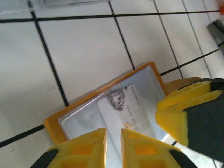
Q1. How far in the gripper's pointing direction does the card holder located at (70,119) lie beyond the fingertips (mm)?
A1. 31 mm from the fingertips.

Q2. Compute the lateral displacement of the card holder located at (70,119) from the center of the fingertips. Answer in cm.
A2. Maybe 4 cm left.

